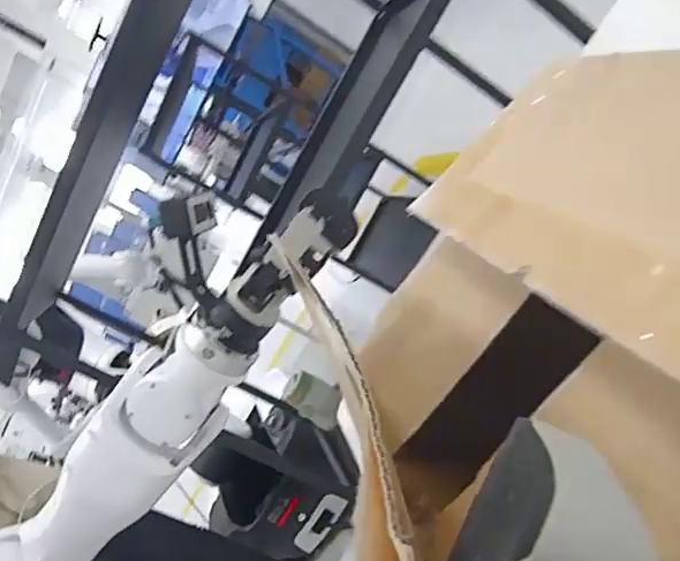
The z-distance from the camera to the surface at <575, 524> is 0.08 metres.
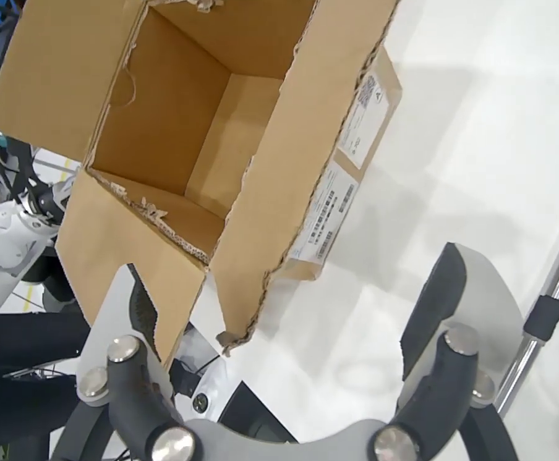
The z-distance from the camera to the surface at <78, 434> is 0.07 metres.
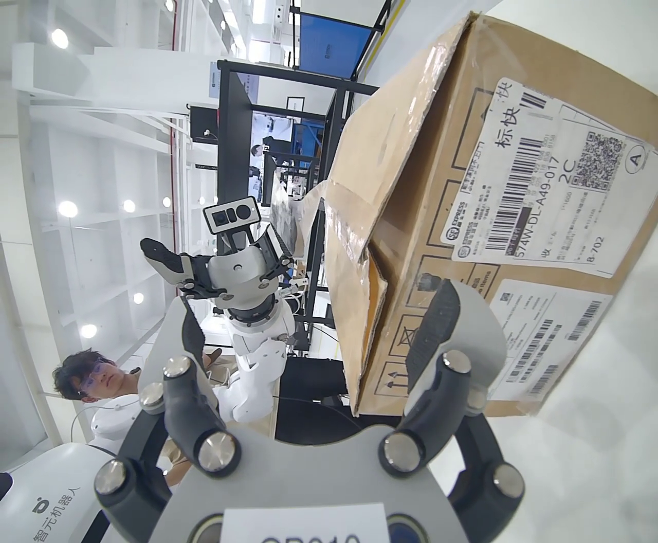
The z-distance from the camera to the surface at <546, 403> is 0.18 metres.
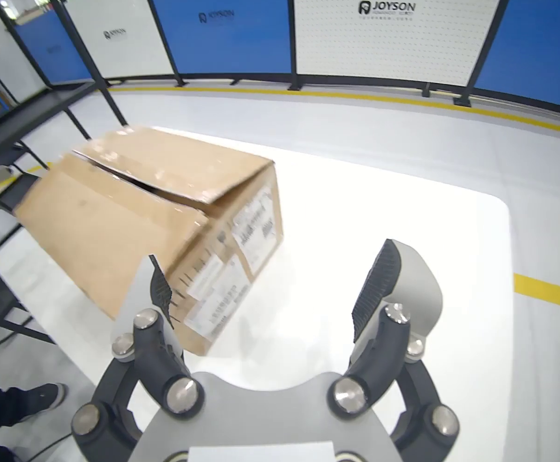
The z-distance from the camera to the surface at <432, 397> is 0.07 metres.
